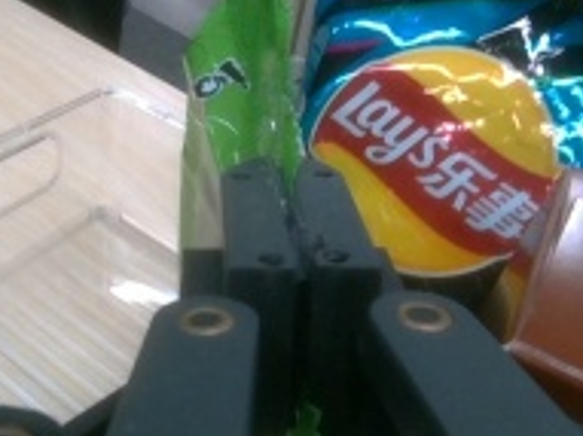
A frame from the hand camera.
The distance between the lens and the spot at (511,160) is 16 cm.
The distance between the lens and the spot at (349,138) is 17 cm.
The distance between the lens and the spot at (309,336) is 8 cm.
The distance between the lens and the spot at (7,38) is 47 cm.
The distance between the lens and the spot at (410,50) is 17 cm.
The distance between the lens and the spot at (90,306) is 31 cm.
